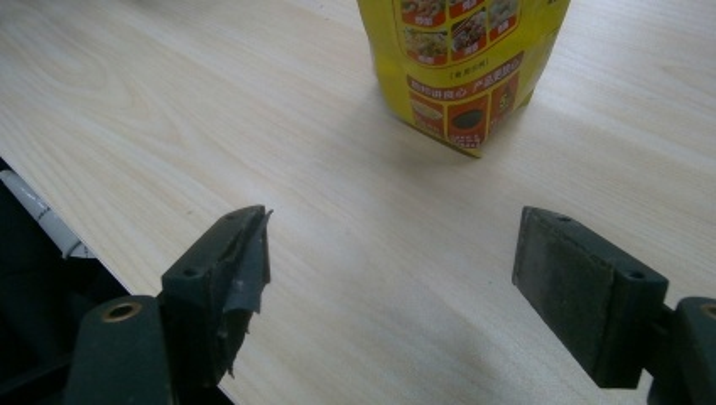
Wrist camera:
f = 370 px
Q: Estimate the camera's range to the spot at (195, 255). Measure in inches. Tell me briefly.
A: Roughly 2.8in.
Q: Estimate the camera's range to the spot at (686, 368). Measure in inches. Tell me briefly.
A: Roughly 2.2in.
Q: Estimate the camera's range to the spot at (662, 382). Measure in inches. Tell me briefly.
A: Roughly 2.5in.
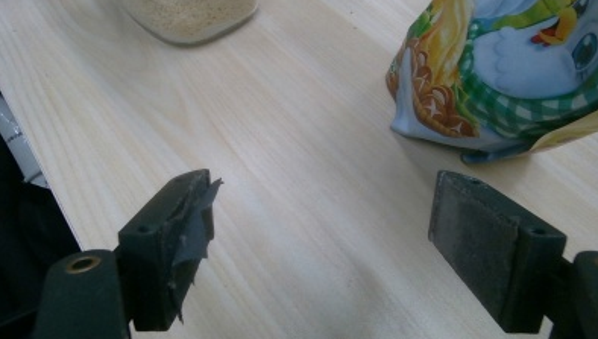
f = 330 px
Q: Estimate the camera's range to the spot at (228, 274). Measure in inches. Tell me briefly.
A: Roughly 5.1in.
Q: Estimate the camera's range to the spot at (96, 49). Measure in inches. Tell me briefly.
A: Roughly 7.2in.
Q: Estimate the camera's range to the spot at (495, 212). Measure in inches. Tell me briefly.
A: Roughly 2.9in.
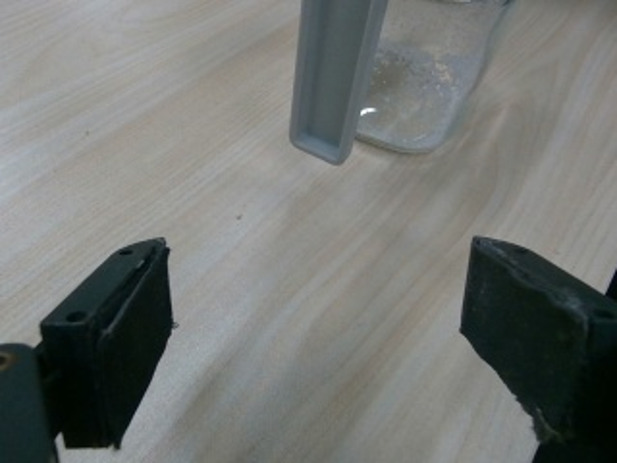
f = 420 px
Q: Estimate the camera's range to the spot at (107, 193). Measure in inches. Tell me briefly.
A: Roughly 6.3in.
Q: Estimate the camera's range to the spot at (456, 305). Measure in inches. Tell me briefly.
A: Roughly 5.7in.
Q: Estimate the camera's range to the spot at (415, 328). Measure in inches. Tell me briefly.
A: Roughly 5.4in.
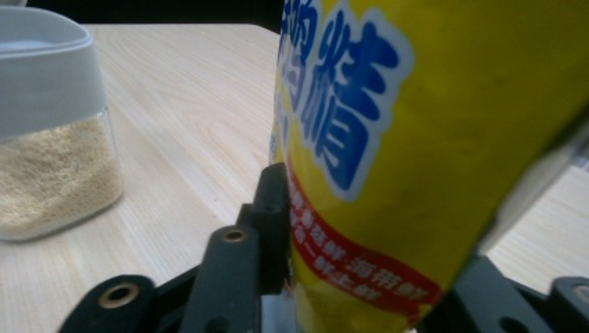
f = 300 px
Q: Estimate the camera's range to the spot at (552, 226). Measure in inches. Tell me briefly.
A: Roughly 10.8in.
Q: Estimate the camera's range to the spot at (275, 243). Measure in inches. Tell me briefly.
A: Roughly 3.0in.
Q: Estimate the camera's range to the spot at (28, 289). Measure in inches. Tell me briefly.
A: Roughly 5.9in.
